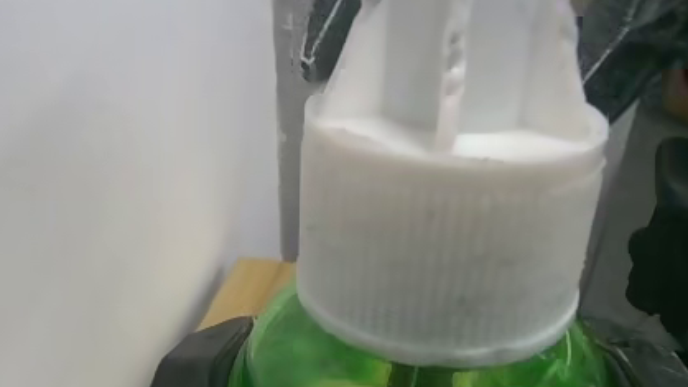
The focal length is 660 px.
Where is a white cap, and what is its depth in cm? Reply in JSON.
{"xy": [453, 163], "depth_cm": 5.5}
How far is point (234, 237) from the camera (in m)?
0.646
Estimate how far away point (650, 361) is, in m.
0.072
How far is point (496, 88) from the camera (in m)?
0.057
